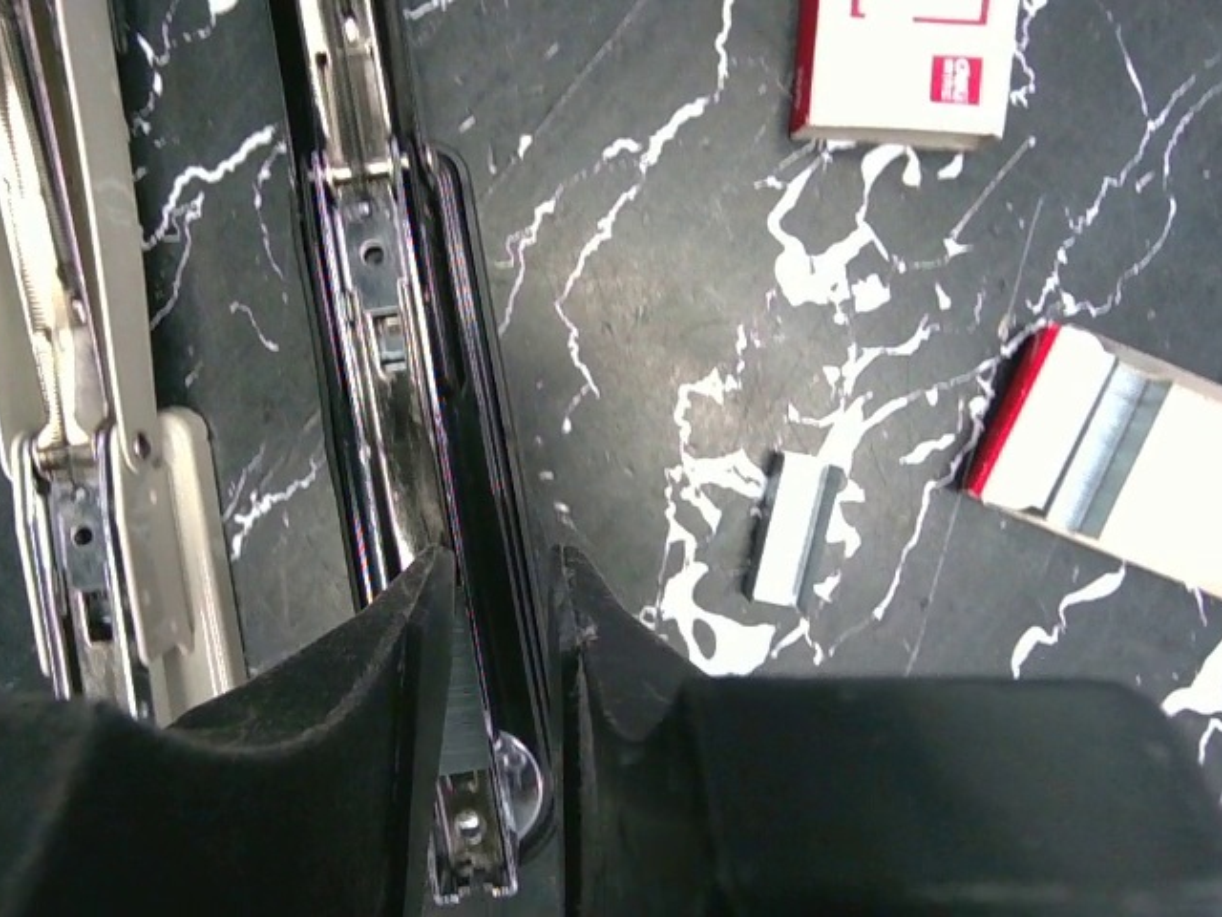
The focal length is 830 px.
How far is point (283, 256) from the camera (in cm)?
17.5
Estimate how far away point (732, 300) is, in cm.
17.5
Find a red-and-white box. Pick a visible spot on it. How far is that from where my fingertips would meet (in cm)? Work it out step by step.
Where the fingertips would meet: pixel (497, 565), depth ≈ 14.9 cm
Red-and-white box: pixel (902, 75), depth ≈ 15.9 cm
Ahead = object depth - fingertip depth = 15.9 - 14.9 = 1.0 cm
Right of the fingertips ≈ 7.8 cm
Down from the fingertips ≈ -9.3 cm
Straight-line distance = √(ahead² + right² + down²) = √(1.0² + 7.8² + (-9.3)²) = 12.2 cm
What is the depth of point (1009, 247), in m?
0.173
